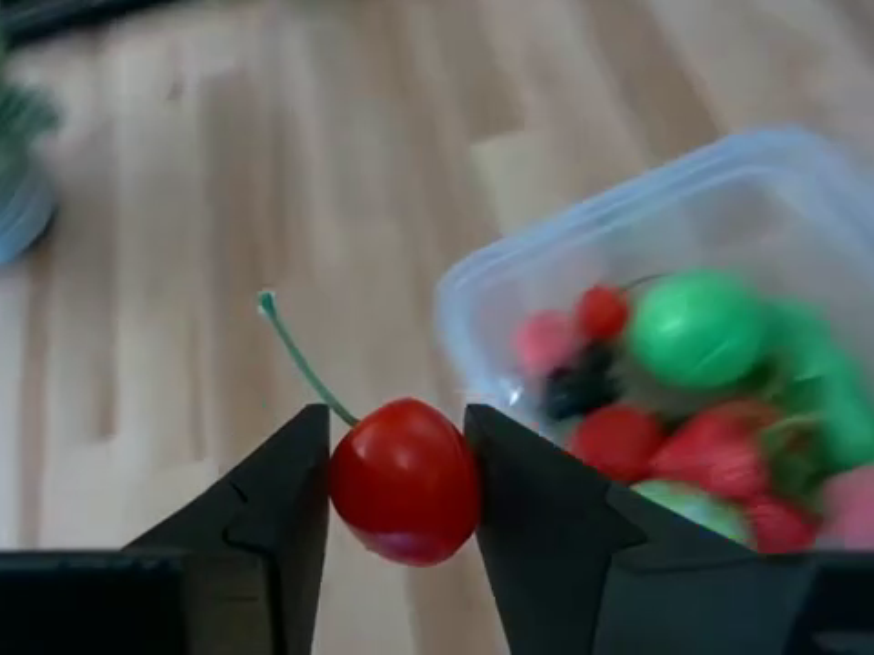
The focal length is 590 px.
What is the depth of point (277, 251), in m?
0.331
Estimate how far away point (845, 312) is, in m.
0.267
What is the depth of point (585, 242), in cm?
25.8
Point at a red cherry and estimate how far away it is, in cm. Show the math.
Pixel: (601, 308)
Opposite edges: (602, 286), (602, 339)
Size in the image = 339 − 286 = 53 px
True size ≈ 2.5 cm
Distance = focal length × true size / size in the image = 590 × 2.5 / 53 = 27.8 cm
